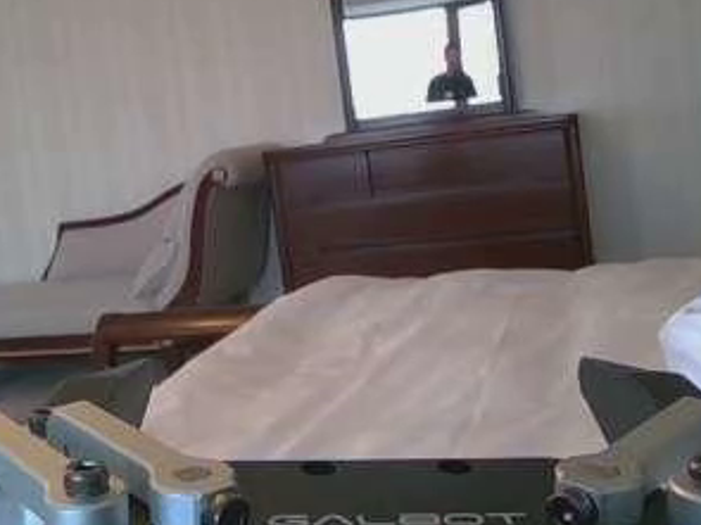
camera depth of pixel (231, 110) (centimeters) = 393
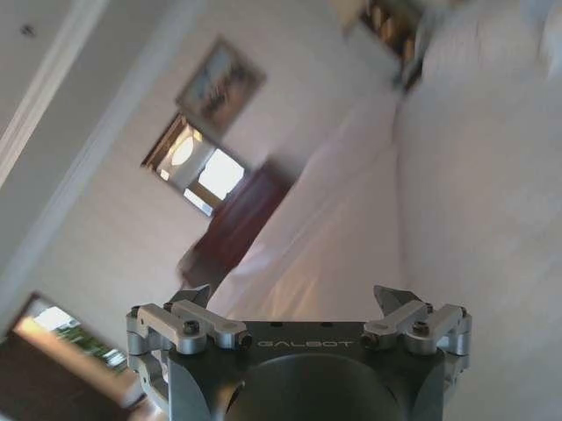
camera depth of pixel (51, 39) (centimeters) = 238
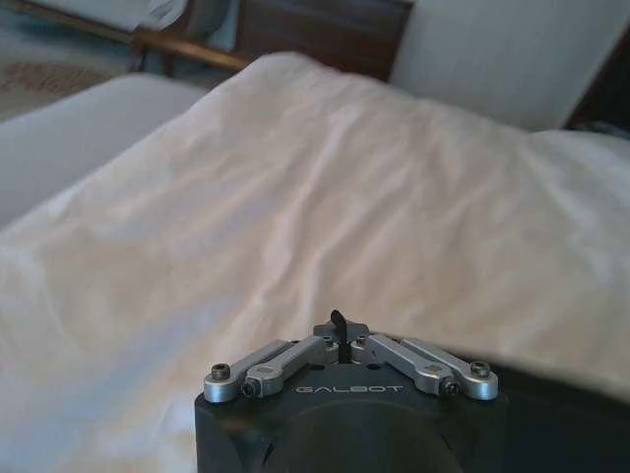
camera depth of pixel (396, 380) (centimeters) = 14
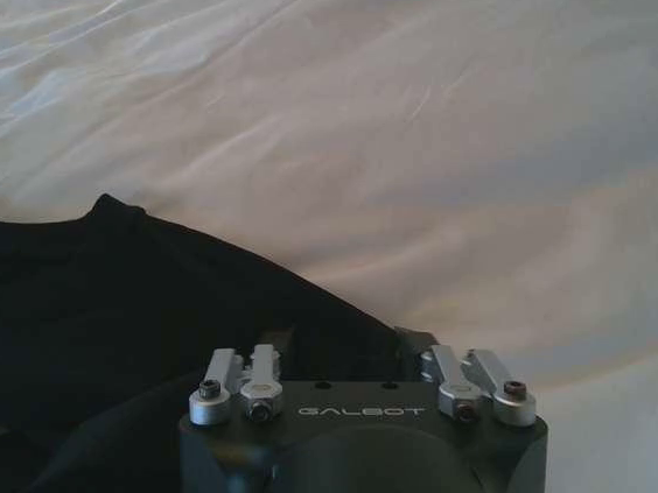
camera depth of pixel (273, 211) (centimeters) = 27
